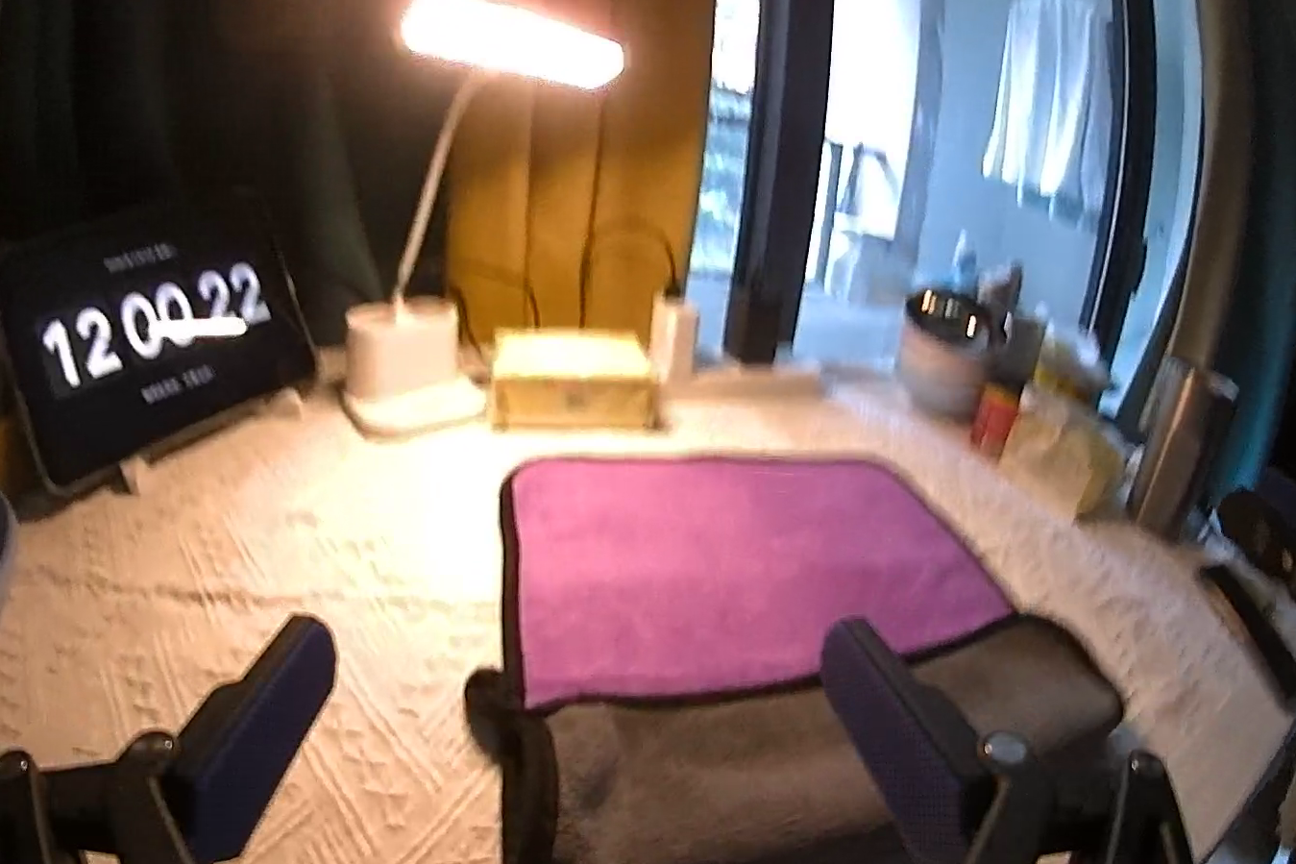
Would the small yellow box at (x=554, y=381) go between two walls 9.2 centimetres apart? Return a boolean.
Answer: False
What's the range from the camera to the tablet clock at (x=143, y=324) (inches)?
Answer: Around 13.2 inches.
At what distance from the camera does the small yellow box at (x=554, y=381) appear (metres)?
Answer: Around 0.420 metres.
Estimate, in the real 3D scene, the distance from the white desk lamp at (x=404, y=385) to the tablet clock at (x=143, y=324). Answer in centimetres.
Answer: Around 21.5 centimetres.
